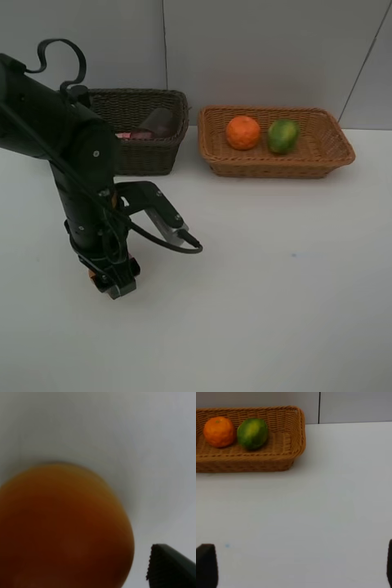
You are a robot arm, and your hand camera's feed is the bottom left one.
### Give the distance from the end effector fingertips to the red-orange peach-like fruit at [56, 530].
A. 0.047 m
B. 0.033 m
B.

